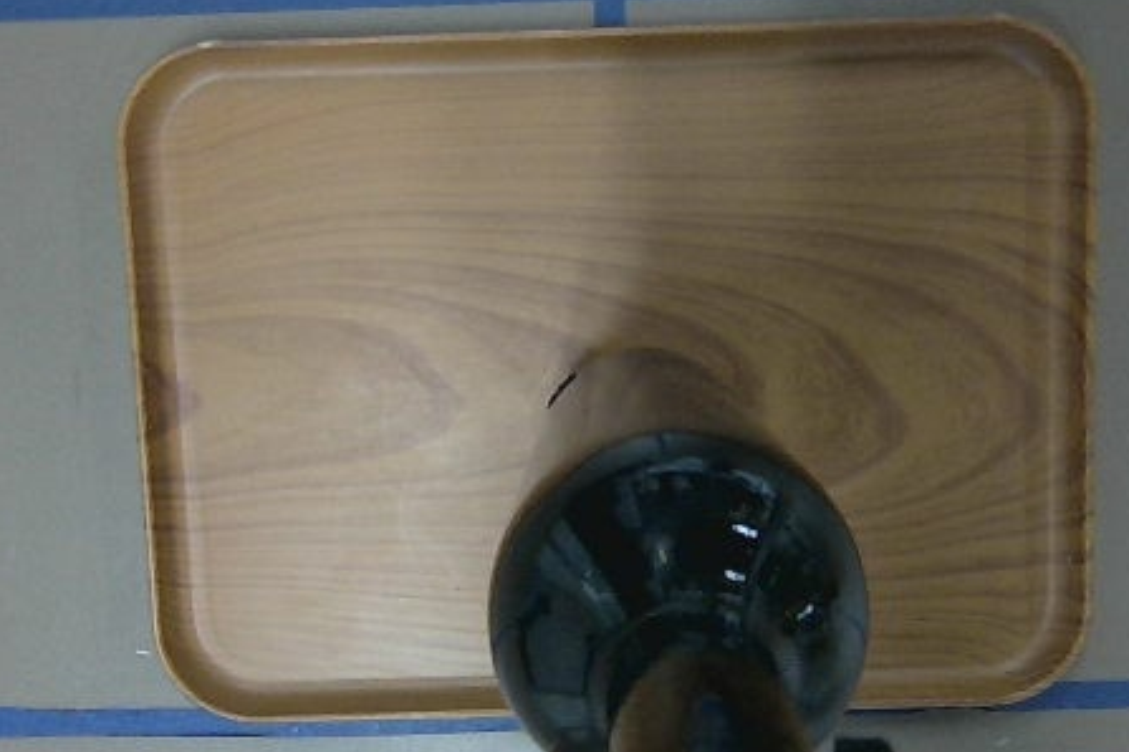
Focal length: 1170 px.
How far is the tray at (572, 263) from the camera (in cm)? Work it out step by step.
Actual span ≈ 31.4 cm
Edge pixels: (138, 385), (1092, 359)
Span in pixels = √((1092 - 138)² + (385 - 359)²) = 954 px
Depth = focal length × actual span / span in pixels = 1170 × 31.4 / 954 = 38.5 cm
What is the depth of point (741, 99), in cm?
37.7
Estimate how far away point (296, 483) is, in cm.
39.0
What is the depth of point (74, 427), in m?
0.389
